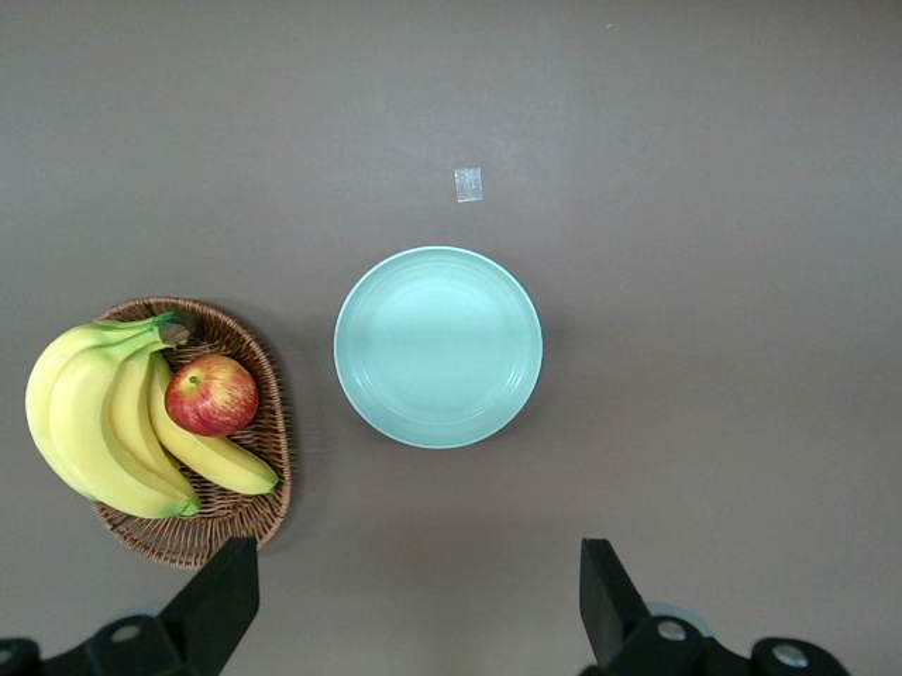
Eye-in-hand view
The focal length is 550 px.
What advance is still needed to bring the fingertips level with the mint-green plate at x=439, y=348? Use a full sentence.
The mint-green plate lies ahead of the gripper tips, along the gripper axis, by 379 mm.
Q: how far are the fingertips from the wicker basket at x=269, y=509? Use a full sentence.
The separation between the fingertips and the wicker basket measures 442 mm.
Determine whether the gripper is lined up with the mint-green plate to a tolerance of 40 mm.
Yep.
